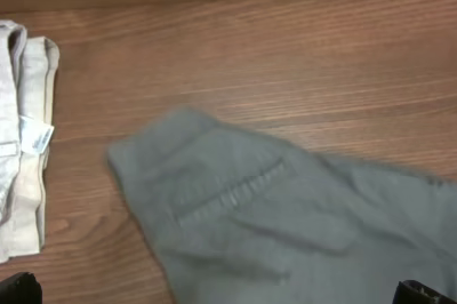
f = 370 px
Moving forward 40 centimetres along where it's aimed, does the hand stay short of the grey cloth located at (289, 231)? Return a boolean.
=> False
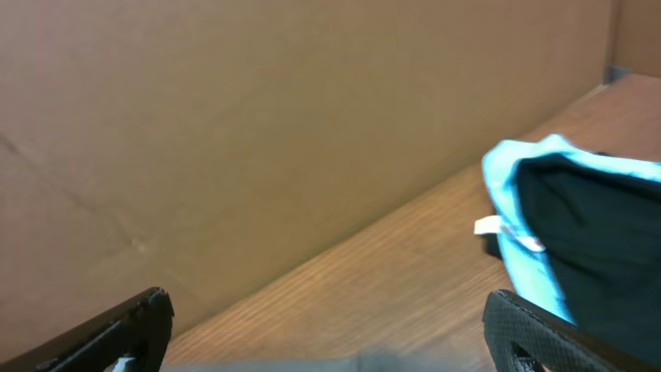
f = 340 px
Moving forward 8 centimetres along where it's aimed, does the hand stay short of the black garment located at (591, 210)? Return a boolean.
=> True
